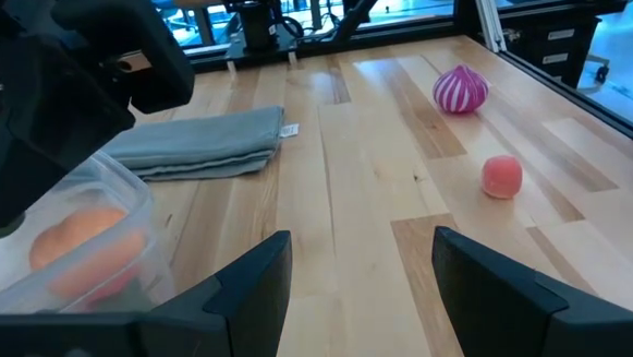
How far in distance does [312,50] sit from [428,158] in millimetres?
382

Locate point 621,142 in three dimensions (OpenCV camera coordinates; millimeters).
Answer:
(277, -33, 309)

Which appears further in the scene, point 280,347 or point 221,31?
point 221,31

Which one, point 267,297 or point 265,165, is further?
point 265,165

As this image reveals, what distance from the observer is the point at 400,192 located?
29.5cm

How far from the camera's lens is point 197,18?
1.766 metres

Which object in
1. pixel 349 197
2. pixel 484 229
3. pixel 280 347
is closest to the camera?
pixel 280 347

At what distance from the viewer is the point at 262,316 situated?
2.95 inches

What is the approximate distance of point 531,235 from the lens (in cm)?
23.8

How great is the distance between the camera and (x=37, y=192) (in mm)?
156

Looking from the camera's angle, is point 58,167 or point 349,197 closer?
point 58,167

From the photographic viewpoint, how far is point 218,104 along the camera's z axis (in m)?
0.513

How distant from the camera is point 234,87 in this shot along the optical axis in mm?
561

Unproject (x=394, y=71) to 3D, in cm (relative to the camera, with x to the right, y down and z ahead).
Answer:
(11.7, -15.9, 52.4)

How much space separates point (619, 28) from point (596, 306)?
383.8cm

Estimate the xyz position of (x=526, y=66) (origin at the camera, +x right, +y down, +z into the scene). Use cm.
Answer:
(29.1, -15.5, 47.7)

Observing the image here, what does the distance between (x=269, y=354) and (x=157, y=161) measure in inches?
12.90

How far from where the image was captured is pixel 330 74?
551 millimetres

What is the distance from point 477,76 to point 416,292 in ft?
0.847

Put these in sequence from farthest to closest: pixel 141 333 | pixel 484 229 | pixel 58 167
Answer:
pixel 484 229 > pixel 58 167 > pixel 141 333

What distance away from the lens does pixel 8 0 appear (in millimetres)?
169

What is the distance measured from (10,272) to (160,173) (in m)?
0.142

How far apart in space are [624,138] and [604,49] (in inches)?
119.67
